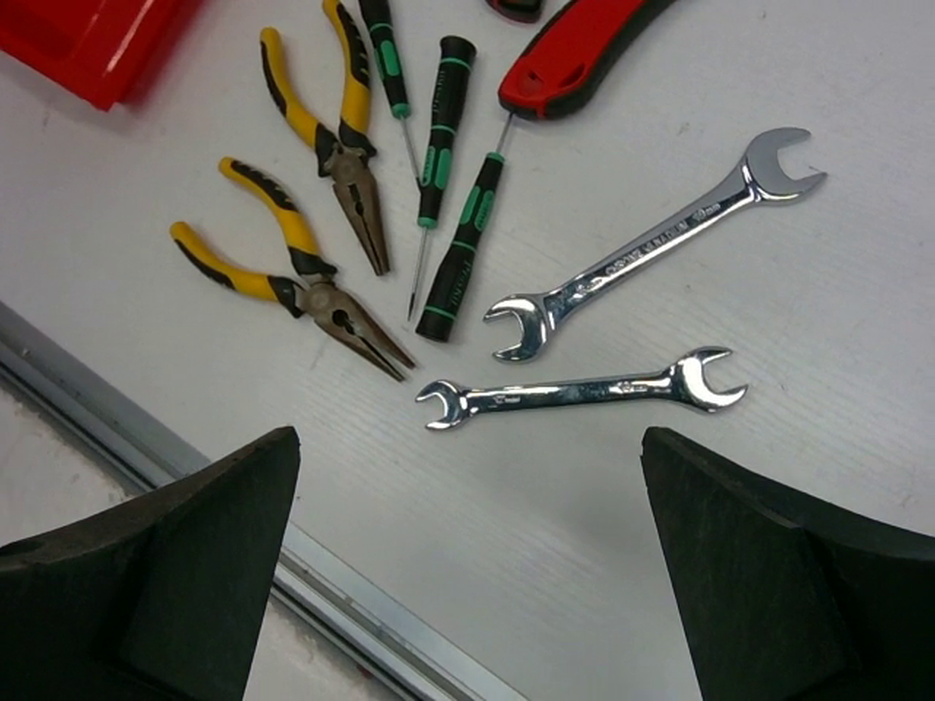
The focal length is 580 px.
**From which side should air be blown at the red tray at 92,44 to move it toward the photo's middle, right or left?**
left

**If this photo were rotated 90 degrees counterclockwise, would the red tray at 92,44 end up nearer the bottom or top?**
bottom

